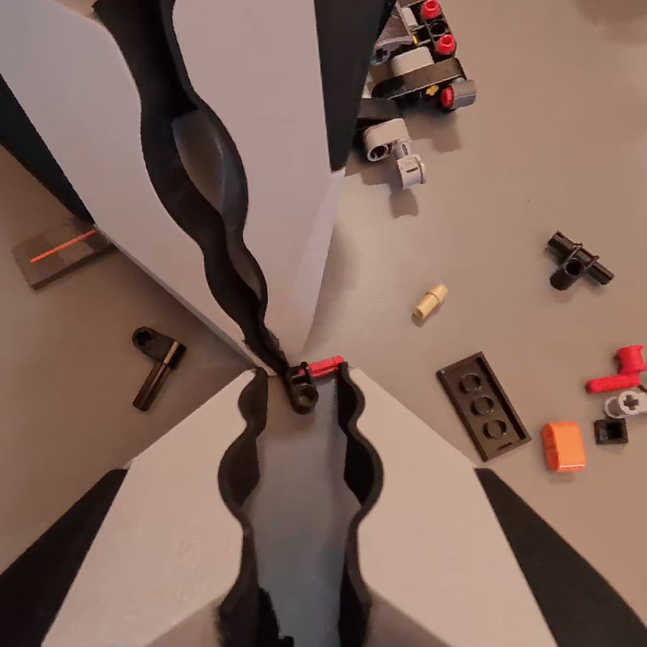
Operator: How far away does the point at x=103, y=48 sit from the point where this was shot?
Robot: roughly 9.8 centimeters
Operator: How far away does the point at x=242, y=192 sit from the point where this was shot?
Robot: roughly 11.6 centimeters
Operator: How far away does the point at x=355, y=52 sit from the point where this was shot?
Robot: roughly 9.8 centimeters
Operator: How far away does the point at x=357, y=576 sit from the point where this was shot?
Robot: roughly 6.7 centimeters
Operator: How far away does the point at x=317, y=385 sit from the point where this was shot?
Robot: roughly 15.6 centimeters
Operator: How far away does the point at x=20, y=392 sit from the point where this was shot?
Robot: roughly 14.8 centimeters
